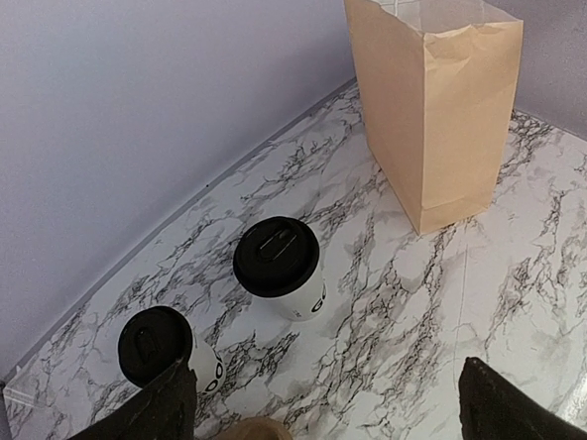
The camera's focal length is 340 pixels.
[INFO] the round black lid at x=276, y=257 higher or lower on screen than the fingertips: higher
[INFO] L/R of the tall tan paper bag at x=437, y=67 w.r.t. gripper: right
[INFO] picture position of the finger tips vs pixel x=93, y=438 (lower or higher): higher
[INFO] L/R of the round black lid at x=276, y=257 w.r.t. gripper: left
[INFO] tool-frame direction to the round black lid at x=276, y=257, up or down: down
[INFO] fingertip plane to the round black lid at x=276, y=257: 20.2cm
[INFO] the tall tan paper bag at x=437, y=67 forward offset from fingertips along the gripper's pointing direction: 22.6cm
